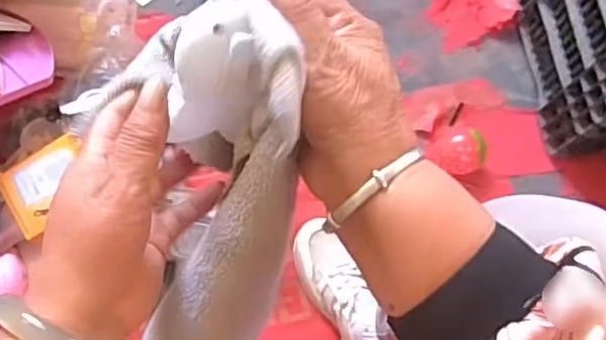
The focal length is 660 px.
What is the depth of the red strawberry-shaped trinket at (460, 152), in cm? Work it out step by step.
Edges: (426, 150), (486, 150)
Real size ~ 7.7 cm
Size in pixels = 486 - 426 = 60 px
Depth = focal length * real size / size in pixels = 660 * 7.7 / 60 = 84.7 cm
